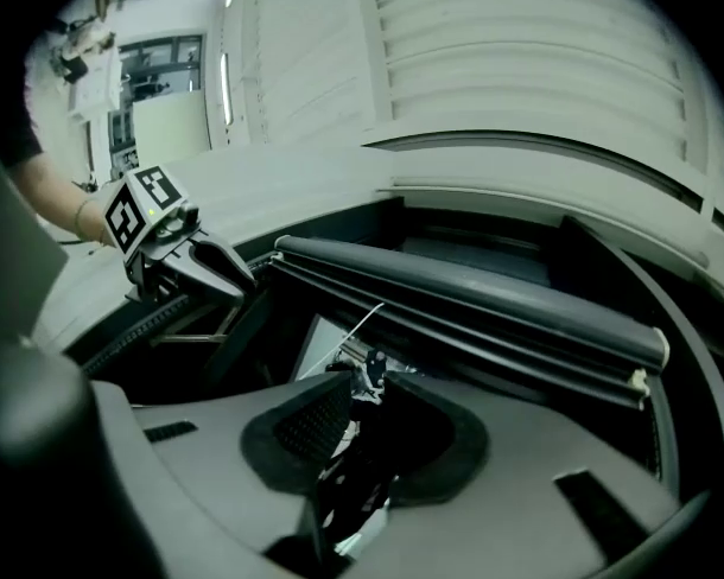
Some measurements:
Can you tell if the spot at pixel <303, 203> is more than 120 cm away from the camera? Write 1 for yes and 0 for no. 0
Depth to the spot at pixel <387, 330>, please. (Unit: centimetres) 21.6 cm
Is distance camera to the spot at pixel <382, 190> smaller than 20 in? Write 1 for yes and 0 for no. 0
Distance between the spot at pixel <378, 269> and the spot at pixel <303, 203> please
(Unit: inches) 15.2 in
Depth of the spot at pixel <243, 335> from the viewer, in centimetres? 39.2 cm
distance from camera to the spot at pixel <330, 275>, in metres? 0.315 m
